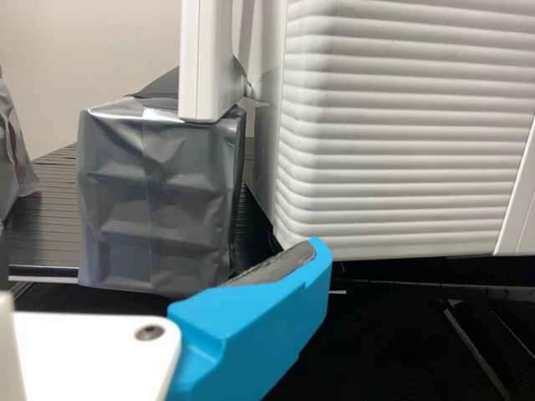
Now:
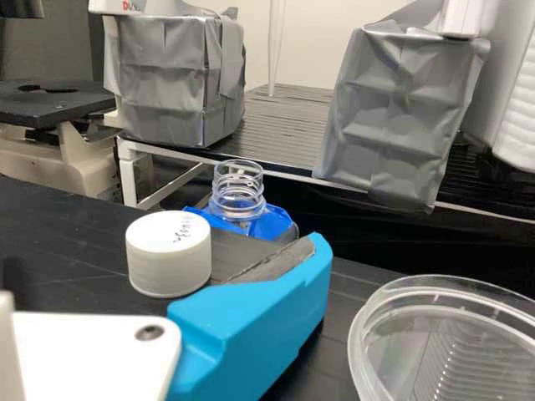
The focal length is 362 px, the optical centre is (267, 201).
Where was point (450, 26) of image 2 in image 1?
[184, 111]
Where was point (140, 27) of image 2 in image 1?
out of view
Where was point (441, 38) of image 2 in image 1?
[182, 121]
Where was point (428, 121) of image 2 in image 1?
[195, 211]
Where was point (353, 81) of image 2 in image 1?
[95, 172]
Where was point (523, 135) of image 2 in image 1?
[288, 222]
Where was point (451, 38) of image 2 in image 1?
[191, 122]
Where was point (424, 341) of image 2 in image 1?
out of view
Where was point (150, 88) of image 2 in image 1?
out of view
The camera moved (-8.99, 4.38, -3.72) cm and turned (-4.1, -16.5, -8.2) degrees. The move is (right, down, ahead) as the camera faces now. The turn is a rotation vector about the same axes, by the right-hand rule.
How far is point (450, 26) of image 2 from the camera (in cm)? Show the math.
In image 1: (184, 111)
Lens distortion: small
With the camera's turn undone = (184, 111) rotated by (4.1, 16.5, 8.2) degrees = (304, 81)
Disparity in x = 304 - 450 = -146 px
Pixels from centre = 304 - 267 = 37 px
Depth = (focal length · move right - pixels from centre · move ahead) / disparity = (362 · (-8.99) - 37 · (-3.72)) / (-146) = (-3254.38 - (-137.64)) / (-146) = -3116.74 / (-146) = 21.3 cm
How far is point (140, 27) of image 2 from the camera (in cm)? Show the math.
In image 1: out of view, so can't triangulate
Depth ≈ 32.1 cm
